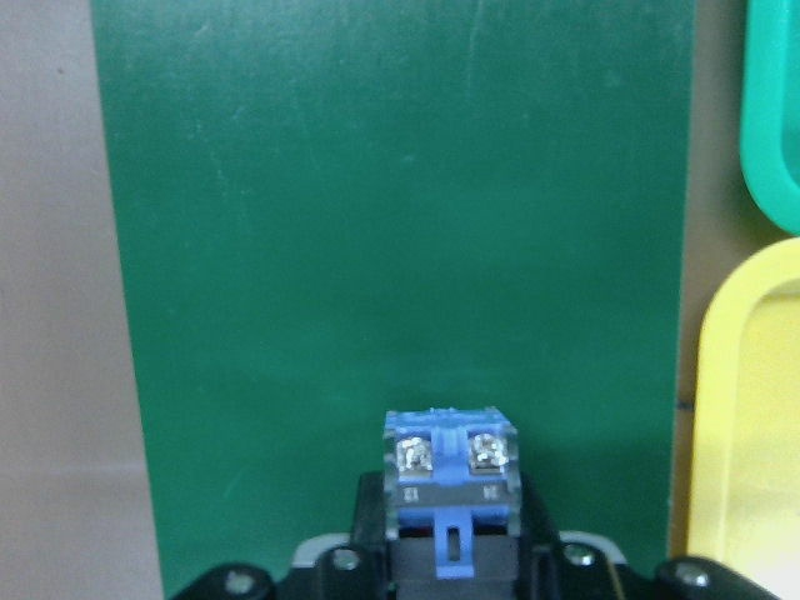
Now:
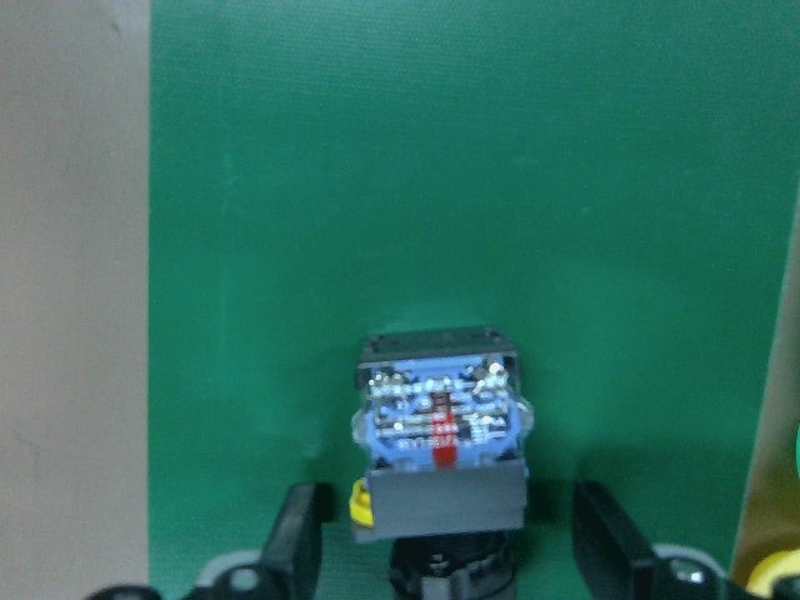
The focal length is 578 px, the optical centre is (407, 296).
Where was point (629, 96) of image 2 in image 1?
out of view
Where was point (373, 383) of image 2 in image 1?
moved
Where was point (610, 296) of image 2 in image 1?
out of view
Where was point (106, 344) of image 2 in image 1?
[60, 165]
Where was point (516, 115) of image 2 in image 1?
out of view
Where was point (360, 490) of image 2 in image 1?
moved
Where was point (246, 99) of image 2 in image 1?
out of view
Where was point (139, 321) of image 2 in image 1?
[90, 137]
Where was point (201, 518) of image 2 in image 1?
[170, 226]
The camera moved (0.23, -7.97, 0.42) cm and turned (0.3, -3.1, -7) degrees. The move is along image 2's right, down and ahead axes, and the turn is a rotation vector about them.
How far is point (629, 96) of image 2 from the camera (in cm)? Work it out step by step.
In image 1: out of view, so can't triangulate
Depth by eye ≈ 12.7 cm
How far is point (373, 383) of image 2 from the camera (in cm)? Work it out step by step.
In image 1: it moved, so can't triangulate
Depth by eye ≈ 12.4 cm
